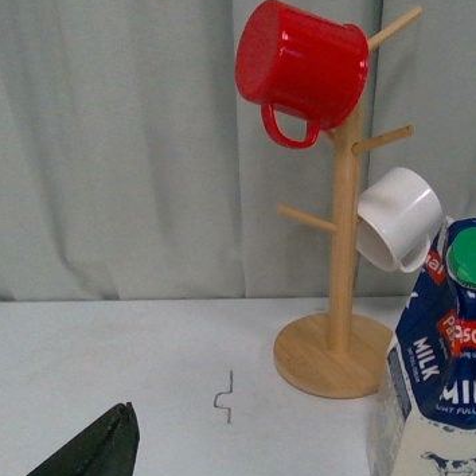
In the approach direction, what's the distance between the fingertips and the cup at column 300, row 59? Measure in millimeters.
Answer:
283 mm
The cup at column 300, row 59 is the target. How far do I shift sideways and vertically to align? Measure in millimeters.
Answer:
7 mm left, 30 mm up
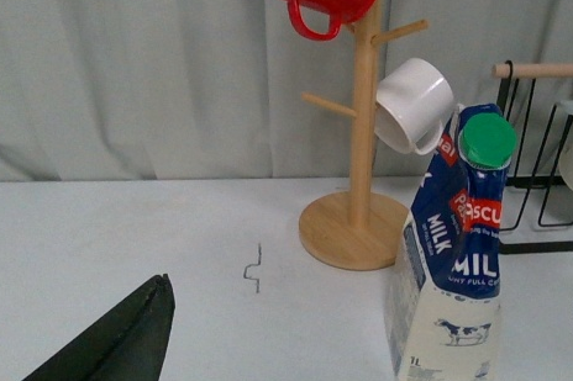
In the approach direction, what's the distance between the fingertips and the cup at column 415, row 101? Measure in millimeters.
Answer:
345 mm
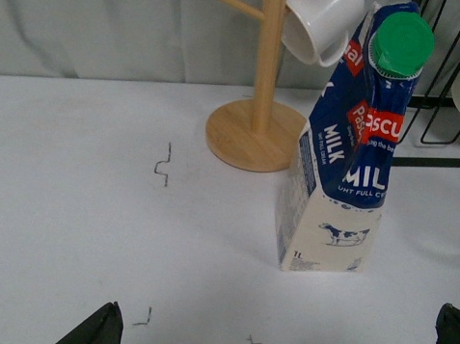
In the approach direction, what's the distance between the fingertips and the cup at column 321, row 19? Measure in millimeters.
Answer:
310 mm
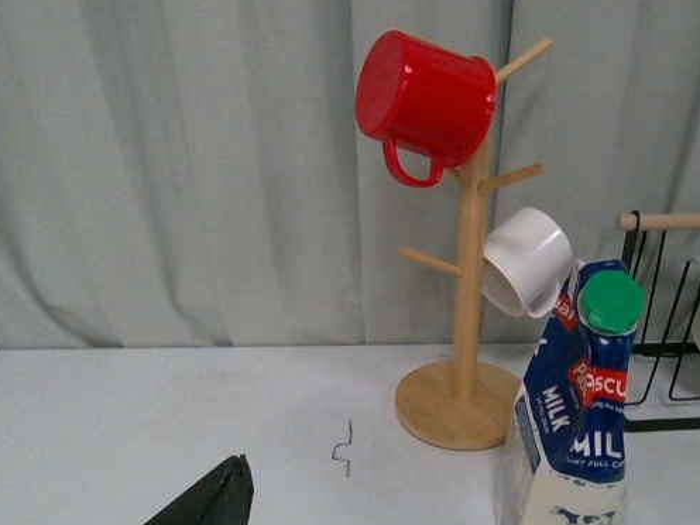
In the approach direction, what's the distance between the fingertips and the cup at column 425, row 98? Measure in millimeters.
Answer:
282 mm
